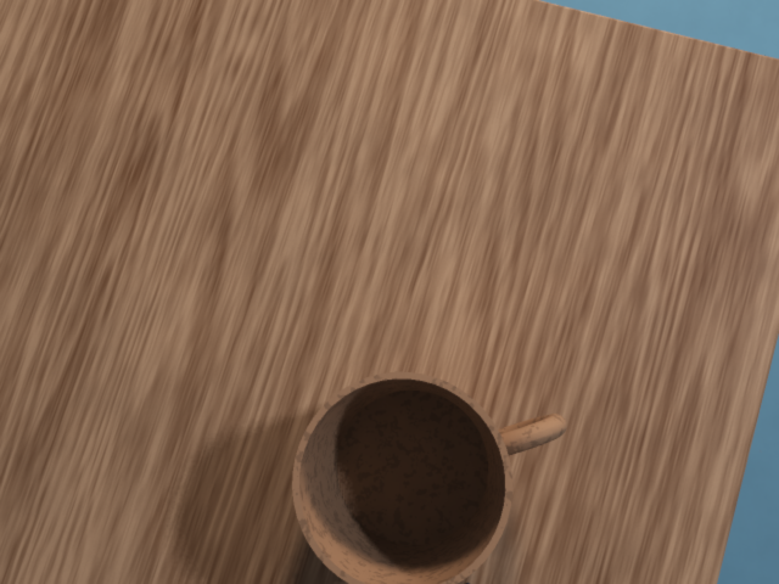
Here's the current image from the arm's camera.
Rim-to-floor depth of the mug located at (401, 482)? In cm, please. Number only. 9.5
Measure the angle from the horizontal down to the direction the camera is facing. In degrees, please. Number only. 80
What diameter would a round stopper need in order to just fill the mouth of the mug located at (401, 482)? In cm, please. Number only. 8.6
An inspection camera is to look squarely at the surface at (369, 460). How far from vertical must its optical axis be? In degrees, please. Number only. 0
